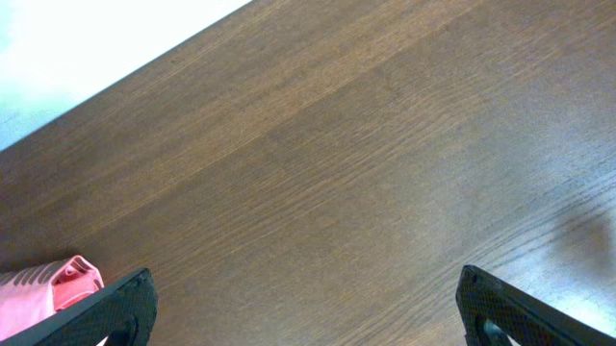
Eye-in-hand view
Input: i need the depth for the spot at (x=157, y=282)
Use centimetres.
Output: 35.8cm.
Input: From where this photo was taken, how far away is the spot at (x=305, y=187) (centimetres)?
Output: 35.7cm.
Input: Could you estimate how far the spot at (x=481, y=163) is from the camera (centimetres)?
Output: 35.0cm.
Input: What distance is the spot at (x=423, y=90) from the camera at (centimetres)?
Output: 35.8cm.
